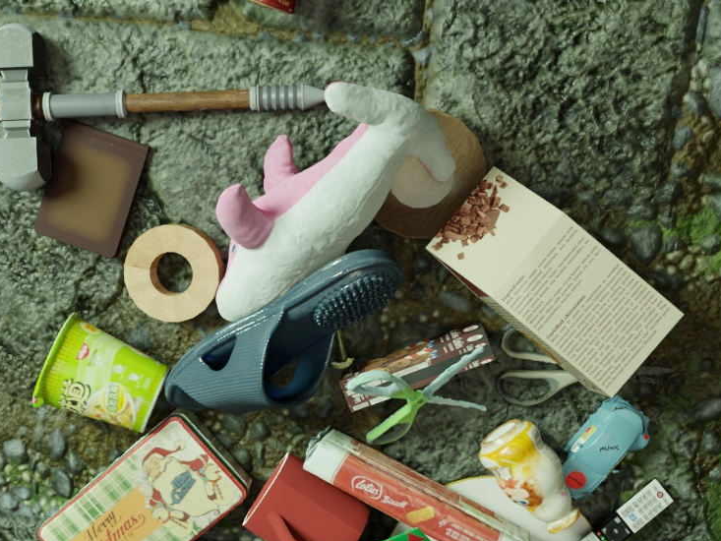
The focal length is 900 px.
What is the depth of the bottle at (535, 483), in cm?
85.6
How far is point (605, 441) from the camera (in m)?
0.85
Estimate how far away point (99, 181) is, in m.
0.87
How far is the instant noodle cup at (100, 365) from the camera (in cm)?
88.0
